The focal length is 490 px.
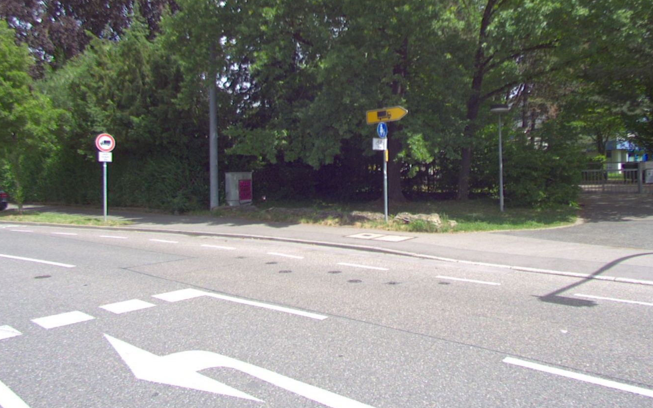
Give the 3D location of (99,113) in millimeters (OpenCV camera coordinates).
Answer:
(-8658, -3383, 18966)

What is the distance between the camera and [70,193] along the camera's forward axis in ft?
79.7

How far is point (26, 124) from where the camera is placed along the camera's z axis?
1878cm

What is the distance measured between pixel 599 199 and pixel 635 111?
12725 mm

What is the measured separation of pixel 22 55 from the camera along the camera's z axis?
61.8ft

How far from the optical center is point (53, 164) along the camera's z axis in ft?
83.3

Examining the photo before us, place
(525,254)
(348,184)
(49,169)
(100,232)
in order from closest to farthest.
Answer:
1. (525,254)
2. (100,232)
3. (348,184)
4. (49,169)

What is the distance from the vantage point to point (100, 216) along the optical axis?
64.6 feet

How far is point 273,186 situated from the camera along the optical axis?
2183 cm

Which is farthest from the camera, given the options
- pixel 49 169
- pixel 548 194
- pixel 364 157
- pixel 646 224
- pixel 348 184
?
pixel 49 169

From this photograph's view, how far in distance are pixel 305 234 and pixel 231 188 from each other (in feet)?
25.3

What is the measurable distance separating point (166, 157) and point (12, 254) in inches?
372

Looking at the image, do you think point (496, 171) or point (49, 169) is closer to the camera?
point (496, 171)

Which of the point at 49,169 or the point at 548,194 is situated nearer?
the point at 548,194

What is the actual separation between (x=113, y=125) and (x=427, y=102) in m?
11.8

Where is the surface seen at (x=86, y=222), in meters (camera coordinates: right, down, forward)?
(-8.08, 0.59, 17.00)

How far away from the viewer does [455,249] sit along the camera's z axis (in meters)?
9.92

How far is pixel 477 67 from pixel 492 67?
1.95ft

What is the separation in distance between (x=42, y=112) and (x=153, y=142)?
4.63m

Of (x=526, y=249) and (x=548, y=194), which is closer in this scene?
(x=526, y=249)

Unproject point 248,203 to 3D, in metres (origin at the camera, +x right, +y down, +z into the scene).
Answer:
(-3.16, -0.03, 20.04)

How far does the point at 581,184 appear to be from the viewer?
708 inches

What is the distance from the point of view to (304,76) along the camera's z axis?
69.2 feet
